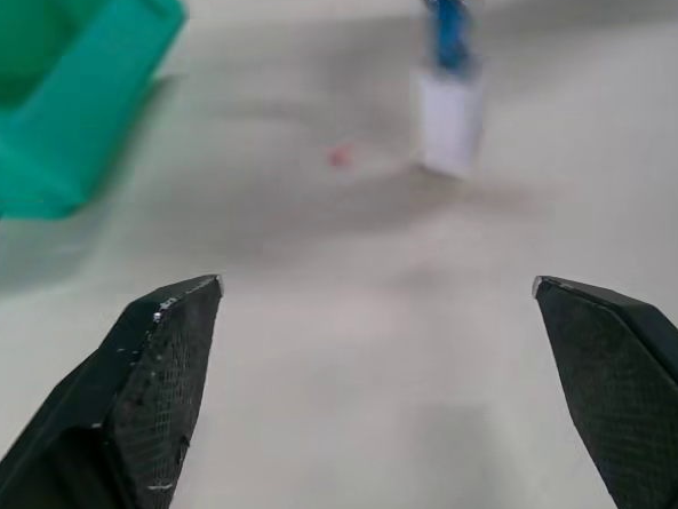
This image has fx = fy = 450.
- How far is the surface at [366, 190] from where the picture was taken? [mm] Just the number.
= 174
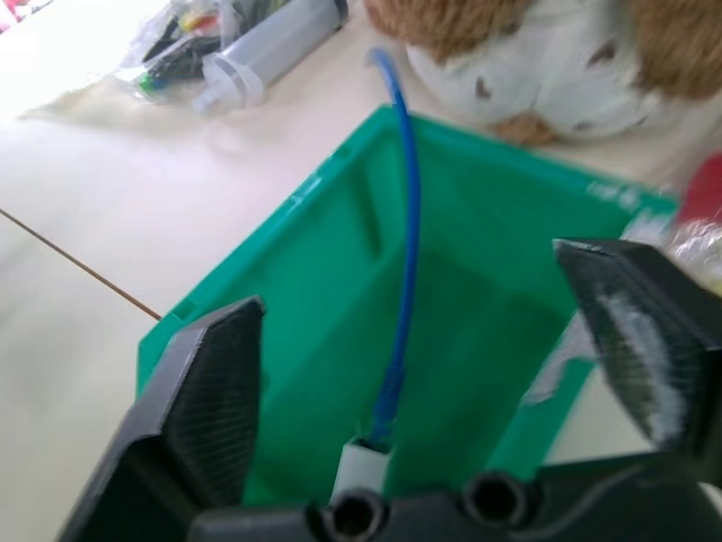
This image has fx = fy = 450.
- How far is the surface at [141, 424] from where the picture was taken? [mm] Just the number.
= 62
